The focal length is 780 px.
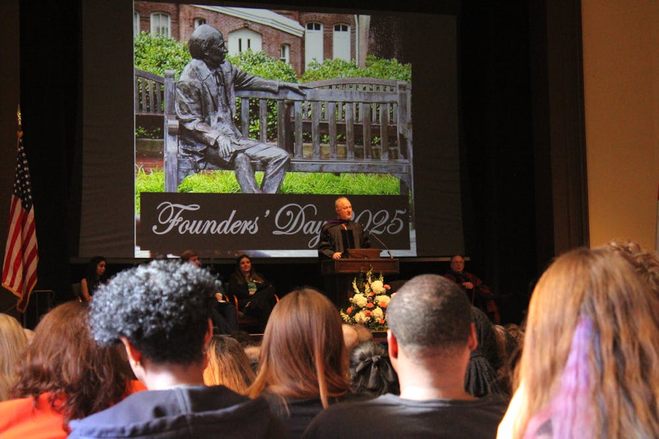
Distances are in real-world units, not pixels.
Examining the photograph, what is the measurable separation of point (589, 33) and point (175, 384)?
8323mm

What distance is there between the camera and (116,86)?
373 inches

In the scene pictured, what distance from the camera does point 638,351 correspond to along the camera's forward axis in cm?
127

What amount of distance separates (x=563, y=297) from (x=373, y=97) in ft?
29.6

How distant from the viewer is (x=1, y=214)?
8.12 m

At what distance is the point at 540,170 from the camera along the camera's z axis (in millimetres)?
10133

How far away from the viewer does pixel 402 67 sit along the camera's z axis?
10.2 meters

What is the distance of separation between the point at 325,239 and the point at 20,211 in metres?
2.99

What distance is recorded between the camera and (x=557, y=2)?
916 centimetres

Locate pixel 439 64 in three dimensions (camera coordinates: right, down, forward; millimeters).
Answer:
(1463, -2074, 10375)

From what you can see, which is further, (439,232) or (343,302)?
(439,232)

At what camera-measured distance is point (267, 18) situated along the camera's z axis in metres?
9.98

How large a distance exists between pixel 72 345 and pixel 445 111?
8957 mm

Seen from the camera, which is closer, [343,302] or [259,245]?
[343,302]

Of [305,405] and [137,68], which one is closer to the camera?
[305,405]

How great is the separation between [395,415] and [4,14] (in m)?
8.11

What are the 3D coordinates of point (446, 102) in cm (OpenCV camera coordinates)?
(156, -157, 1041)

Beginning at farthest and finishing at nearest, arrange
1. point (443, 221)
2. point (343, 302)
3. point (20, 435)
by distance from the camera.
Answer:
1. point (443, 221)
2. point (343, 302)
3. point (20, 435)

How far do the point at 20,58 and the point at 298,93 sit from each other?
11.2 feet

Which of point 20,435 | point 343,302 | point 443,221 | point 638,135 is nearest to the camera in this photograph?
point 20,435

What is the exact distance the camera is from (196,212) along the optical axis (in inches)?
375

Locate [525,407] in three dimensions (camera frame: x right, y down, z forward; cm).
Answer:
(33, 32, 131)

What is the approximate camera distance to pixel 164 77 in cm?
953
